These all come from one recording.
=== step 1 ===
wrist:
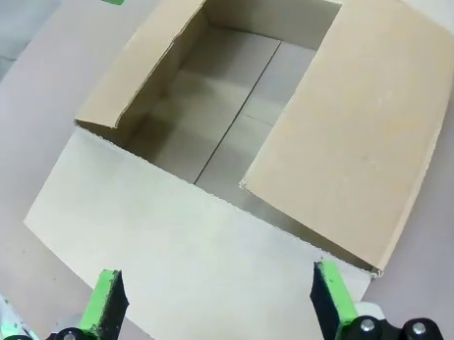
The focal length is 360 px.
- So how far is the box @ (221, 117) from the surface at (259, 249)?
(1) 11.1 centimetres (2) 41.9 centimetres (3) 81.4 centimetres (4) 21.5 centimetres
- 4
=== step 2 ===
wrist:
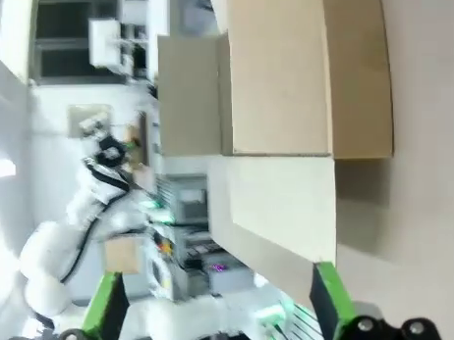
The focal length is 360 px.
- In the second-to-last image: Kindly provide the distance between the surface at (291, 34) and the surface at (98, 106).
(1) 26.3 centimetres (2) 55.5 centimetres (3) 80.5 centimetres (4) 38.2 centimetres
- 1
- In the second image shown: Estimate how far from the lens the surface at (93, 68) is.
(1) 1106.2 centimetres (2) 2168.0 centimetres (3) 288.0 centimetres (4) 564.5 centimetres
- 4
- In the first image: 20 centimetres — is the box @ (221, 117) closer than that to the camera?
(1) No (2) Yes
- 1
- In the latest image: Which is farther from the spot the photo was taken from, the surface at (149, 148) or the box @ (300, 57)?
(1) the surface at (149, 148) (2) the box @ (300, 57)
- 1
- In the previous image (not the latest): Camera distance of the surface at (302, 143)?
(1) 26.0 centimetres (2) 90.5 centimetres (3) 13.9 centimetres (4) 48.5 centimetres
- 1
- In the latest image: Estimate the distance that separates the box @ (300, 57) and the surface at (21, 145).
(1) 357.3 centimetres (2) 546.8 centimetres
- 2
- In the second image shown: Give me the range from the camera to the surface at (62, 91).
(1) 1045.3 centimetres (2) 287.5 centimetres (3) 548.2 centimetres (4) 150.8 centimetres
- 3
